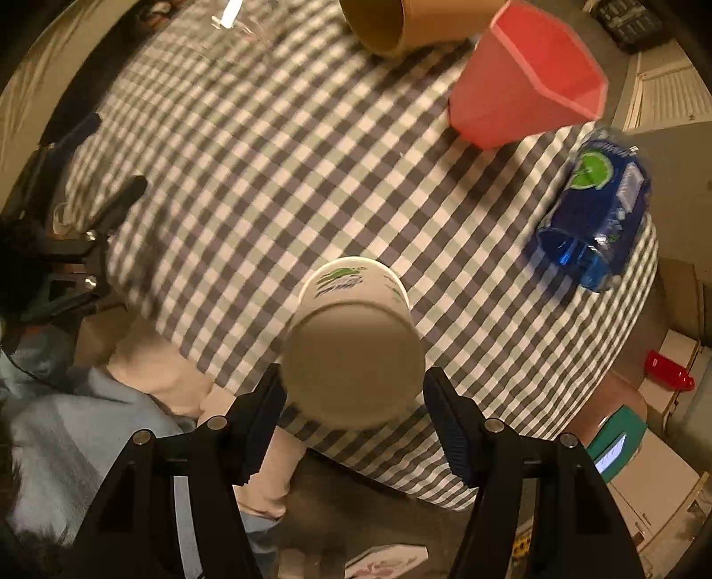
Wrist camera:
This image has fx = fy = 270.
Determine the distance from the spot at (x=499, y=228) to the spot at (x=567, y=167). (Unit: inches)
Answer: Around 3.5 in, point to point.
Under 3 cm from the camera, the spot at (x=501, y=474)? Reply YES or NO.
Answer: NO.
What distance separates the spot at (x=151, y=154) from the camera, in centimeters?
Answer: Its depth is about 14.1 cm.
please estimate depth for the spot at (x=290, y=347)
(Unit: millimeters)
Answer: 94 mm from the camera.
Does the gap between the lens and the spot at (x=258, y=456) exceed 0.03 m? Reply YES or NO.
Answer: YES.
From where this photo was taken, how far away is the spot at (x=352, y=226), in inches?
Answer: Roughly 6.2 in.
